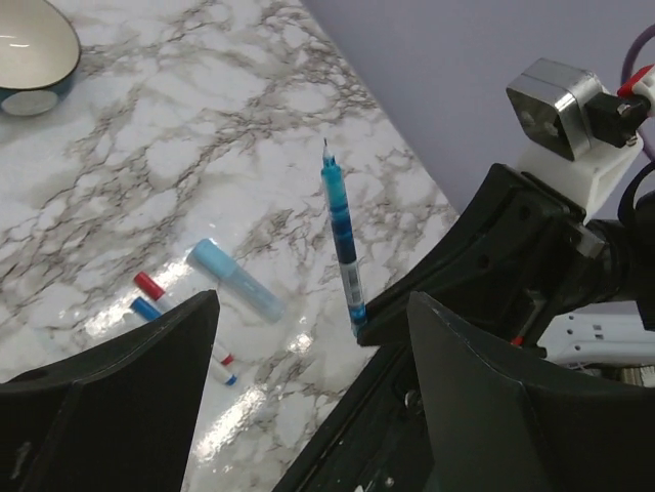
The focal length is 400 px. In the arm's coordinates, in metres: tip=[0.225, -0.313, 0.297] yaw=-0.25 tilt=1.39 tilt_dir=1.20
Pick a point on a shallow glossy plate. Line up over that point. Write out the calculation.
Shallow glossy plate: pixel (39, 43)
Where the gripper would land: (153, 392)
Error right in the picture ≈ -0.166 m
Error up in the picture ≈ 0.291 m
Picture right, in the arm's axes = (cos(yaw), sin(yaw)) = (cos(-0.25), sin(-0.25)) = (0.969, -0.247)
Picture up, in the arm's axes = (-sin(yaw), cos(yaw)) = (0.247, 0.969)
Move = error right × picture right + error up × picture up = -0.166 × (0.969, -0.247) + 0.291 × (0.247, 0.969) = (-0.089, 0.323) m
New position = tip + move = (0.225, -0.313) + (-0.089, 0.323) = (0.136, 0.010) m
Length of the move = √((-0.089)² + 0.323²) = 0.335 m
Lined up before the move (within 0.02 m)? 0.335 ≥ 0.02, so no
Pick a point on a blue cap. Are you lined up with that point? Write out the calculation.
Blue cap: pixel (206, 253)
Where the gripper would land: (153, 392)
Error right in the picture ≈ 0.023 m
Error up in the picture ≈ 0.134 m
Picture right, in the arm's axes = (cos(yaw), sin(yaw)) = (cos(-0.25), sin(-0.25)) = (0.969, -0.247)
Picture up, in the arm's axes = (-sin(yaw), cos(yaw)) = (0.247, 0.969)
Move = error right × picture right + error up × picture up = 0.023 × (0.969, -0.247) + 0.134 × (0.247, 0.969) = (0.055, 0.124) m
New position = tip + move = (0.225, -0.313) + (0.055, 0.124) = (0.280, -0.189) m
Length of the move = √(0.055² + 0.124²) = 0.136 m
Lined up (within 0.02 m)? 0.136 ≥ 0.02, so no
